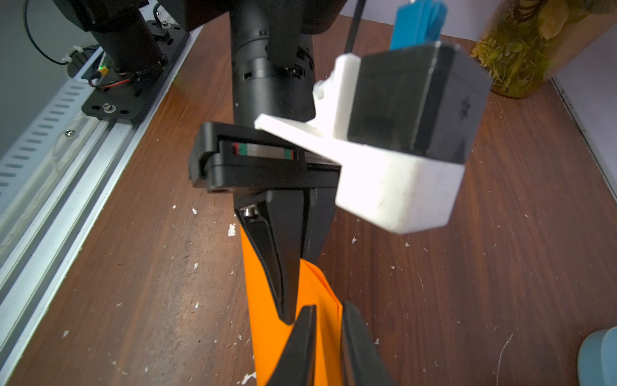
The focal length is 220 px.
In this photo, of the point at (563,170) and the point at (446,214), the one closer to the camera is the point at (446,214).
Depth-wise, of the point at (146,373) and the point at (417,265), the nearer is the point at (146,373).
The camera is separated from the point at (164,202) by 27.2 centimetres.
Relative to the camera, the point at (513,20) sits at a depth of 35.1 centimetres.
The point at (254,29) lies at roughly 13.6 centimetres from the camera.
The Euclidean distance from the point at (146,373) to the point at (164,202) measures 15.9 centimetres.
